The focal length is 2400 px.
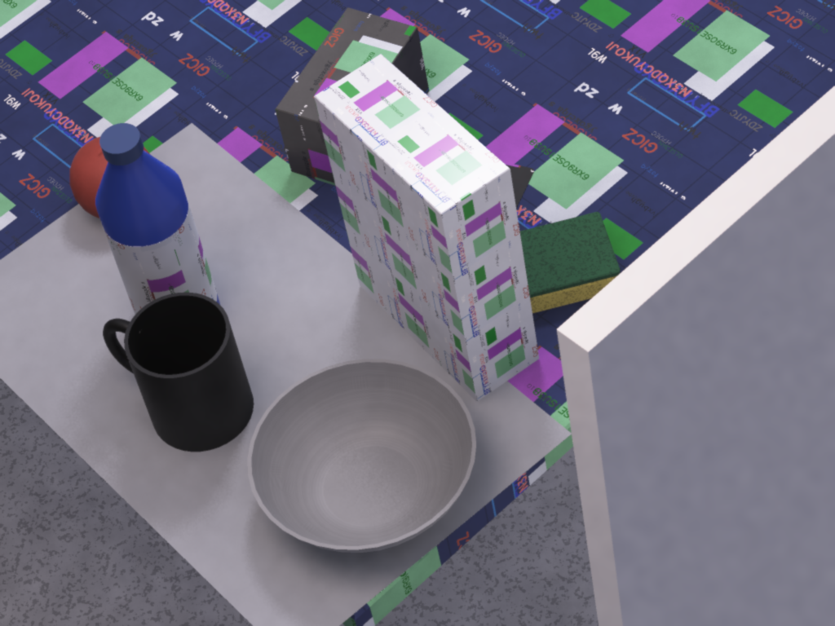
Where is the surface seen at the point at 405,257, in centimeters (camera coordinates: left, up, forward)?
(0.9, 4.1, 175.9)

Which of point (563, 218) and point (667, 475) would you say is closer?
point (667, 475)

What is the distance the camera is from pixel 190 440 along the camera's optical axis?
71.16 inches

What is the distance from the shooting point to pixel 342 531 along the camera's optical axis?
175.1cm

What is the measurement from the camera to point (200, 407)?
5.830ft

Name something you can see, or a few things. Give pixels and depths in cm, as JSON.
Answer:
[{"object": "bottle", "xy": [148, 222], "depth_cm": 177.0}, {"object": "mug", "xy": [179, 347], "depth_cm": 183.9}]

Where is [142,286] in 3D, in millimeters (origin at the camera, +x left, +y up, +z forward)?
(210, 20, 1828)

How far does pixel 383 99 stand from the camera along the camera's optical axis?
1713 mm

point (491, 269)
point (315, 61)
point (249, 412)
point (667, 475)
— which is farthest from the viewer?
point (315, 61)

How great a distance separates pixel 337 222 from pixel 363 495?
272 millimetres

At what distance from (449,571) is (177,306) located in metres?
0.977

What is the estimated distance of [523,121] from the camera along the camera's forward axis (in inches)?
78.10

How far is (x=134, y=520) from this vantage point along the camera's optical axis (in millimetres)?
2808

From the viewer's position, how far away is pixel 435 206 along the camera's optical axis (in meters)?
1.645

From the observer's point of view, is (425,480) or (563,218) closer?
(425,480)

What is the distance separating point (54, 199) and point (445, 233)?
471 mm

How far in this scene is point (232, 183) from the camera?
198.3 cm

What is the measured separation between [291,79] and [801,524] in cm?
80.4
